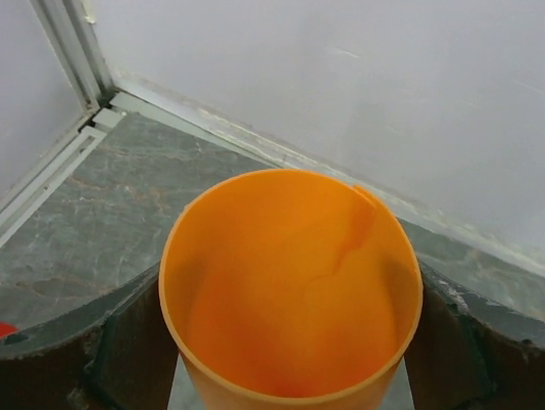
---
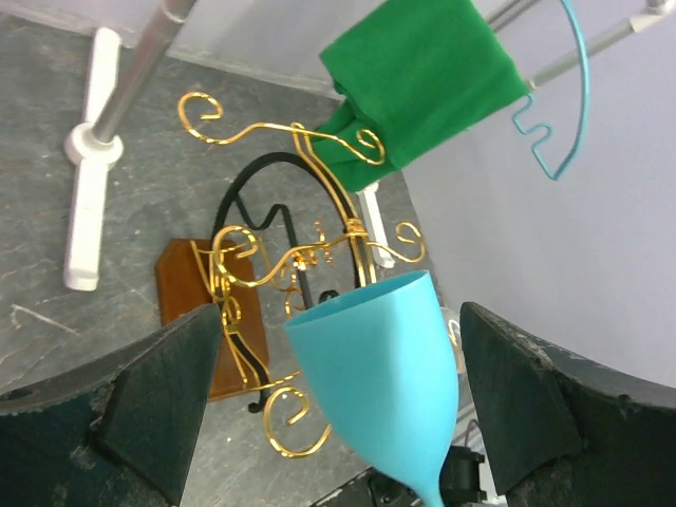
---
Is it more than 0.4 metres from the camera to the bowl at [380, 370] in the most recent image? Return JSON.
{"result": false}
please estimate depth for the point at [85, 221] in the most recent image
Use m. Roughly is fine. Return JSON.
{"result_m": 0.47}
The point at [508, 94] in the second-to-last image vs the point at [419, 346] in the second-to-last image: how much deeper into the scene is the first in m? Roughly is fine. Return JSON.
{"result_m": 0.14}
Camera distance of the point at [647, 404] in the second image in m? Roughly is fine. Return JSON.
{"result_m": 0.06}
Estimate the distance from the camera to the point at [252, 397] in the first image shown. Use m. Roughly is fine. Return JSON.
{"result_m": 0.08}
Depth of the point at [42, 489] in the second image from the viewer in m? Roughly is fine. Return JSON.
{"result_m": 0.06}
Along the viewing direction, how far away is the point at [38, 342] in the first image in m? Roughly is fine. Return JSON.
{"result_m": 0.08}
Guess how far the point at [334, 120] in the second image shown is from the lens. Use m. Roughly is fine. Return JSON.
{"result_m": 0.63}
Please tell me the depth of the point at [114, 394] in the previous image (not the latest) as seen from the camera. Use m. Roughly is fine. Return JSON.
{"result_m": 0.08}
